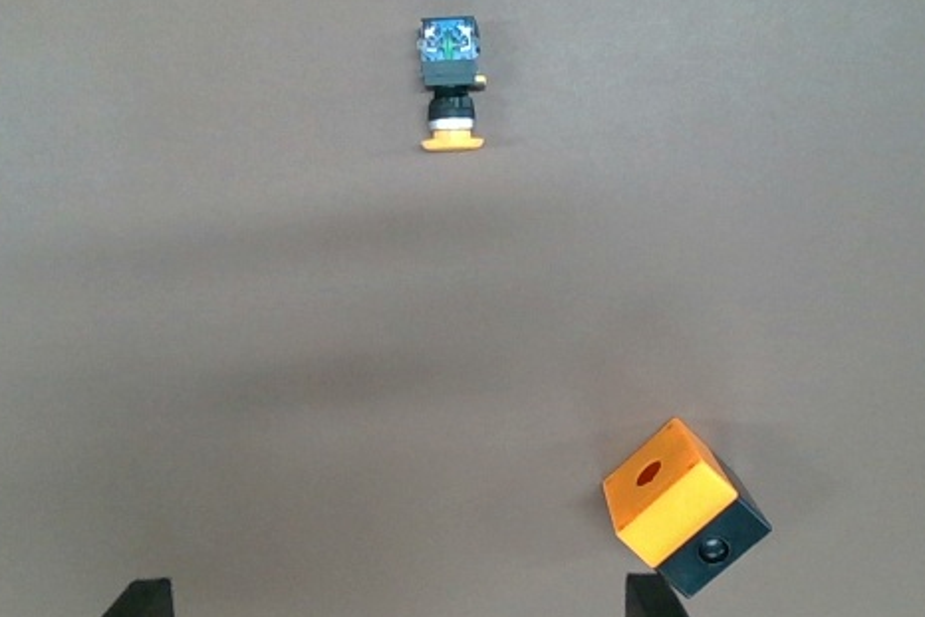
What's the orange block's width?
Answer:
7.8 cm.
What is the depth value of the orange block?
Answer:
47.1 cm.
